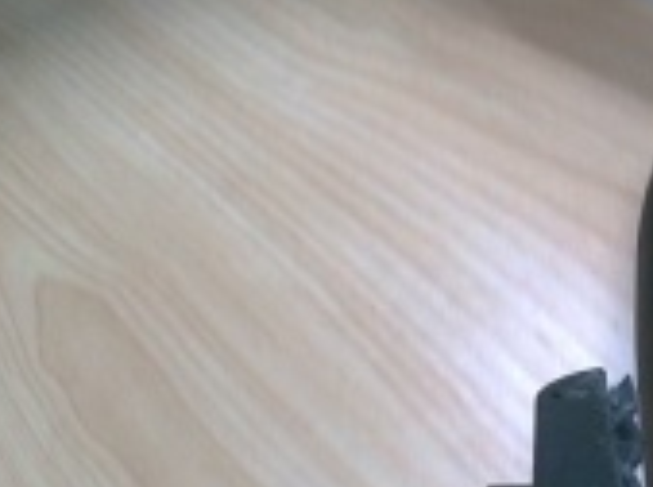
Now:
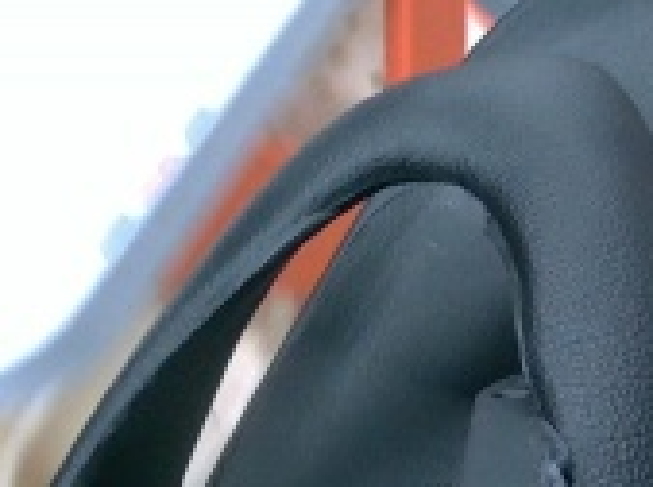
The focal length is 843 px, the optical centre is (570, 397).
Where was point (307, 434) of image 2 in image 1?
out of view
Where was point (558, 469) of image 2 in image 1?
moved
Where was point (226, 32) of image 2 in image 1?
out of view
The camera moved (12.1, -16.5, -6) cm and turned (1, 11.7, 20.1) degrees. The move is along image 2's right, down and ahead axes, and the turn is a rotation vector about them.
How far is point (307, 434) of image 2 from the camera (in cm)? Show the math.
In image 1: out of view, so can't triangulate
Depth ≈ 15.6 cm
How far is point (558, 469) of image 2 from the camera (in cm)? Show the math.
In image 1: it moved, so can't triangulate
Depth ≈ 8.4 cm
